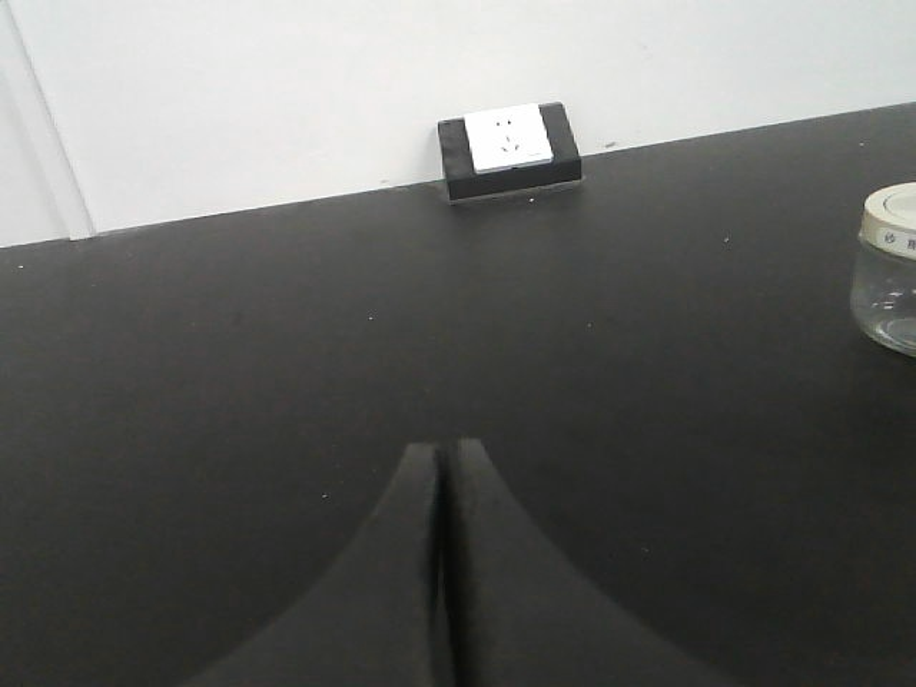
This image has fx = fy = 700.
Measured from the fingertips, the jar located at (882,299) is 36.3 centimetres away.
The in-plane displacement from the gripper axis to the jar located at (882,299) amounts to 24.5 centimetres to the right and 6.7 centimetres down.
